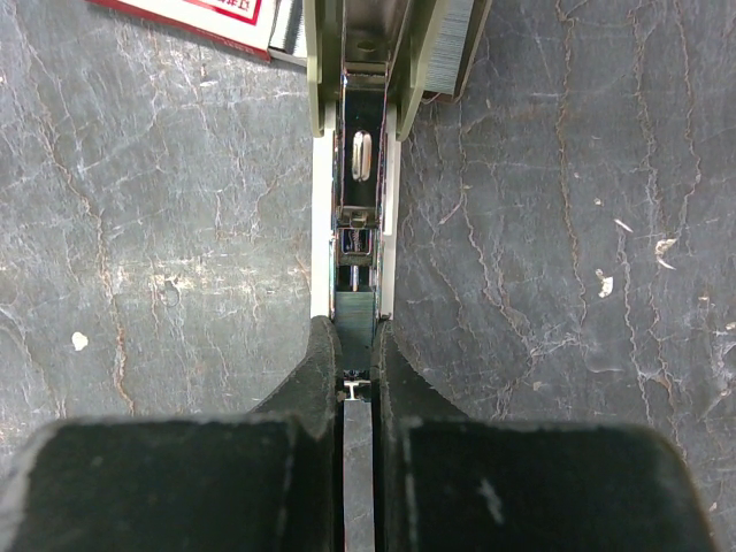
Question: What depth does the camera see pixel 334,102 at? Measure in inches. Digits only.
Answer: 4.9

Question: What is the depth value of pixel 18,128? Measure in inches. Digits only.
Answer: 6.3

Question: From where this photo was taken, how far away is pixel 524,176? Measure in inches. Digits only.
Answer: 6.4

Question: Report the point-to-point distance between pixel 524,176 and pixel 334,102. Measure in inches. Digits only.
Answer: 3.0

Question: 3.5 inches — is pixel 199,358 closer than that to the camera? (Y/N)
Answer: N

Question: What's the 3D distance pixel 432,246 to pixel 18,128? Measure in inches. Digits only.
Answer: 6.2

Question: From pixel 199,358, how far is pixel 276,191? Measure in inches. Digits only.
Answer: 2.8

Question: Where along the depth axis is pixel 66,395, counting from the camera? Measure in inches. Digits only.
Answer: 7.0

